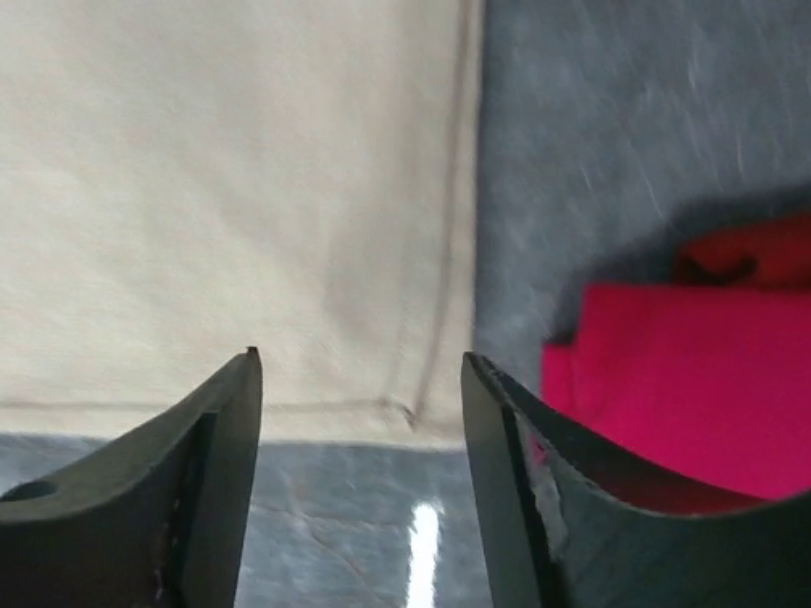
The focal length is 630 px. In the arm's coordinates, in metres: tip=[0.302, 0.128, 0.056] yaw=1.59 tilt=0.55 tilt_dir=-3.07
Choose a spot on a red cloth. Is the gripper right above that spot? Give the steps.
Red cloth: pixel (736, 387)
Spot straight below the gripper: (367, 300)
Error right in the picture ≈ 0.098 m
Error up in the picture ≈ -0.013 m
Picture right, in the arm's axes = (cos(yaw), sin(yaw)) = (cos(1.59), sin(1.59)) = (-0.019, 1.000)
Picture up, in the arm's axes = (-sin(yaw), cos(yaw)) = (-1.000, -0.019)
Move = error right · picture right + error up · picture up = 0.098 · (-0.019, 1.000) + (-0.013) · (-1.000, -0.019) = (0.011, 0.098) m
Goal = tip + move = (0.302, 0.128) + (0.011, 0.098) = (0.313, 0.226) m
Distance to move = √(0.011² + 0.098²) = 0.099 m
Lined up (within 0.02 m)? 0.099 ≥ 0.02, so no
